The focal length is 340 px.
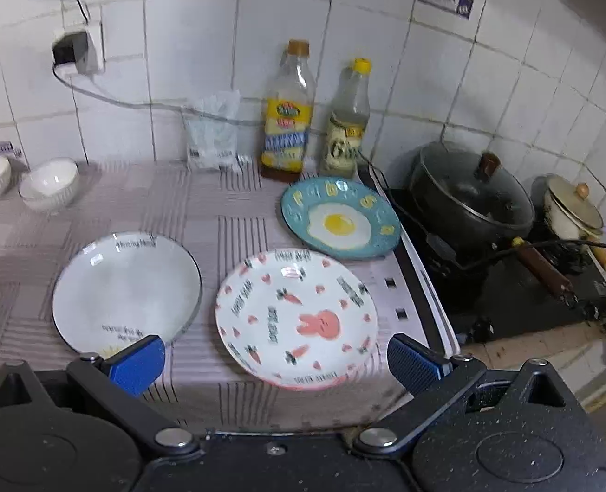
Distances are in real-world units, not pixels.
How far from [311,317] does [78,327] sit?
0.298 meters

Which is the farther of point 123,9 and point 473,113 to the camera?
point 473,113

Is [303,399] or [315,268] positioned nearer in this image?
[303,399]

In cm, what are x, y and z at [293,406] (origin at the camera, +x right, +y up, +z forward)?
(-0.9, -20.7, 41.3)

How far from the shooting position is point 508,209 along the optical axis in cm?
53.0

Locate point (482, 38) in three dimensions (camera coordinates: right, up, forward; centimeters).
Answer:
(36.4, 41.3, 52.8)

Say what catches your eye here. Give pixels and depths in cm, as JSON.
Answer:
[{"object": "black lidded pot", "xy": [471, 199], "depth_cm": 55.1}]

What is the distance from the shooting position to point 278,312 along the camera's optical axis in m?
0.429

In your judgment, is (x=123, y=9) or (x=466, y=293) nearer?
(x=123, y=9)

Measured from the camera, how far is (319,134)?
64.8 centimetres

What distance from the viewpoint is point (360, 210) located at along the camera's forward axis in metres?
0.594

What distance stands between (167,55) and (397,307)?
1.770 feet

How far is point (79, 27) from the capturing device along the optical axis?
0.397m

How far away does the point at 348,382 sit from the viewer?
1.240ft

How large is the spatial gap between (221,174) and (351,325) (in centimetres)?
37.2

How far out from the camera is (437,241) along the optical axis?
1.919 ft

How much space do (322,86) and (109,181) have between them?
0.428 m

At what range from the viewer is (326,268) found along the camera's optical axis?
467 millimetres
